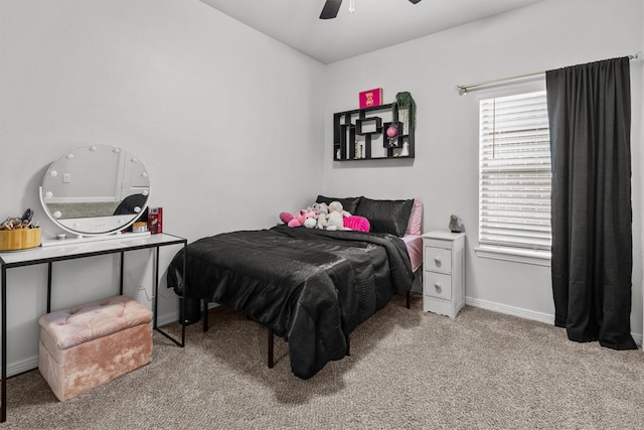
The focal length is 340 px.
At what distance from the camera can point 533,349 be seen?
2.33 metres

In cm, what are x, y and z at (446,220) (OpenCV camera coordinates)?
(123, 5, 332)

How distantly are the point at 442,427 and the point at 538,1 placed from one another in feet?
10.5

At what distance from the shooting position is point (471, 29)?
3107 mm

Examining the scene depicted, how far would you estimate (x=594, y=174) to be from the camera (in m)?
2.45

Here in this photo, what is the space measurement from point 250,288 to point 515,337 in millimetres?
1994

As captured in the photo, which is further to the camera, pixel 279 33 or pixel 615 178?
pixel 279 33

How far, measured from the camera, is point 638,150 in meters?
2.39

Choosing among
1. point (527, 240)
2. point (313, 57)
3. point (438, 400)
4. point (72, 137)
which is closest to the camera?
point (438, 400)

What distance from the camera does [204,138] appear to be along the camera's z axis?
294cm

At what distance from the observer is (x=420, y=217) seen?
3.42 meters

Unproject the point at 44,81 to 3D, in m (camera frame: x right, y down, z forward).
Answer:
(-1.70, -0.82, 2.07)

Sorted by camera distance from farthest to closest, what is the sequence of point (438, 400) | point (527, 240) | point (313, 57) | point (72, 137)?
point (313, 57) > point (527, 240) > point (72, 137) > point (438, 400)

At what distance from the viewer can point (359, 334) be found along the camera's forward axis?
2562mm

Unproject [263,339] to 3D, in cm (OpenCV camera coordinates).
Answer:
(-43, 91, 247)

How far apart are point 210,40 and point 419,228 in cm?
260

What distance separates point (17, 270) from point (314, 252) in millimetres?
1794

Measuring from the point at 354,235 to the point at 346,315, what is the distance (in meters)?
0.90

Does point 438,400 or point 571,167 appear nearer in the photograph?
point 438,400

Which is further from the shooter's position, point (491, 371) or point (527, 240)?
point (527, 240)

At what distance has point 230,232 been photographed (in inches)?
125

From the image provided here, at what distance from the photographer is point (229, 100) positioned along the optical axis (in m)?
3.13

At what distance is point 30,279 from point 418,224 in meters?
3.08
